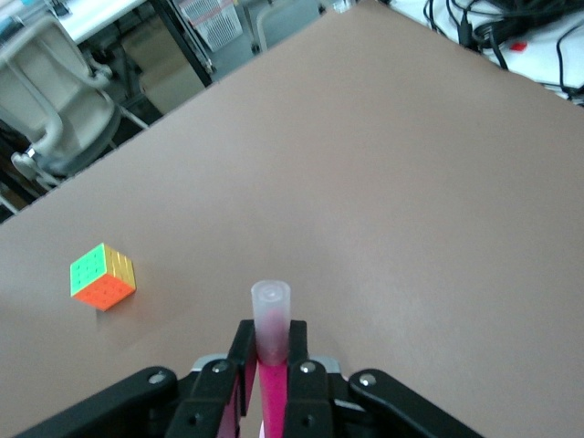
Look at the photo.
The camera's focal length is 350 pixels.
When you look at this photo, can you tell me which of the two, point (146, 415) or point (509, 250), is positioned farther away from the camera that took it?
point (509, 250)
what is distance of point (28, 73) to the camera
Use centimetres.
126.3 cm
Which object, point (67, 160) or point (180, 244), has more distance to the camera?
point (67, 160)
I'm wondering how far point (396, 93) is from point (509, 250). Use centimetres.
29.7 cm
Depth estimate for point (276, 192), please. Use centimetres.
52.1 cm
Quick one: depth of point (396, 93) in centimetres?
53.8 cm
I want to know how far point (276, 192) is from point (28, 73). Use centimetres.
128.7 cm
